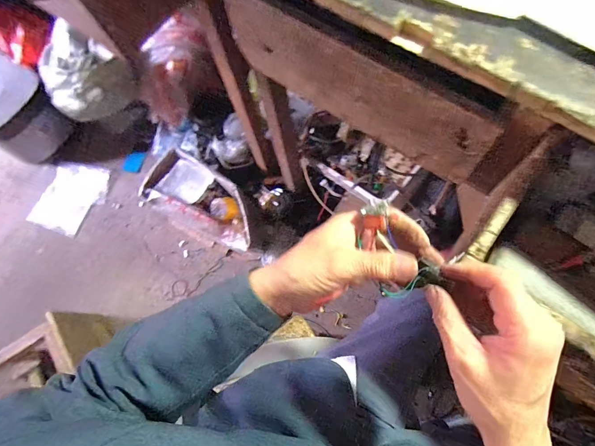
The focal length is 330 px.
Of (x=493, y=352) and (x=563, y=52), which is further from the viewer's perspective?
(x=563, y=52)

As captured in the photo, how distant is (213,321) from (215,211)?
711mm

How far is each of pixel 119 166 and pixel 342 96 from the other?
1.08 metres

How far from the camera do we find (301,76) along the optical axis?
0.49 metres

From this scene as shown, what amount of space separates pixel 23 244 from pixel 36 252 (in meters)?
0.04

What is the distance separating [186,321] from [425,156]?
0.36m

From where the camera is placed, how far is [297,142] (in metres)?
0.92

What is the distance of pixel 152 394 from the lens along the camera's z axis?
310mm

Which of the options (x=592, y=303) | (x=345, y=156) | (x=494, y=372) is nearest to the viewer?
(x=494, y=372)

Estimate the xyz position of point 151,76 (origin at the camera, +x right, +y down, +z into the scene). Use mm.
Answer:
(-426, -431, 1058)

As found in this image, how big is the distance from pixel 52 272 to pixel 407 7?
133.2cm

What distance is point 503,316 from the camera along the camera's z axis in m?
0.21

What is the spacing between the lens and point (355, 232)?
11.28 inches

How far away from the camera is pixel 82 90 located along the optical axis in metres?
0.94

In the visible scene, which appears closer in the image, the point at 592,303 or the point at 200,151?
the point at 592,303

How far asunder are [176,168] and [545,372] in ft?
3.39

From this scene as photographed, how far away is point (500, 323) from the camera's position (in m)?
0.22

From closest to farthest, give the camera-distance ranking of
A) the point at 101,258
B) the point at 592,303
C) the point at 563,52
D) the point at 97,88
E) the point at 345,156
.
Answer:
1. the point at 563,52
2. the point at 592,303
3. the point at 345,156
4. the point at 97,88
5. the point at 101,258

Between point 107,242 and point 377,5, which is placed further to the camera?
point 107,242

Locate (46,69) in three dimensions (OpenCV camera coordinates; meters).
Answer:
(-0.793, -0.486, 1.169)

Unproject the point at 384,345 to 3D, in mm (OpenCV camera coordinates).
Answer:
(136, 190, 487)

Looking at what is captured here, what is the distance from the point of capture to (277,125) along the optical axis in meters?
0.79

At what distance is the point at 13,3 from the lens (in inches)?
48.57
